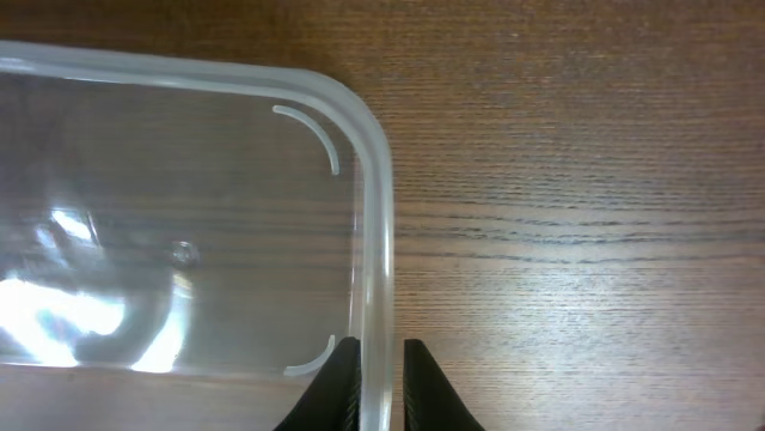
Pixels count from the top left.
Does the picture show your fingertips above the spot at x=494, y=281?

no

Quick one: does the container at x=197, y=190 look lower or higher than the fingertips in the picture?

higher

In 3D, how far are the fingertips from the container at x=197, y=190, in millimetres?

129

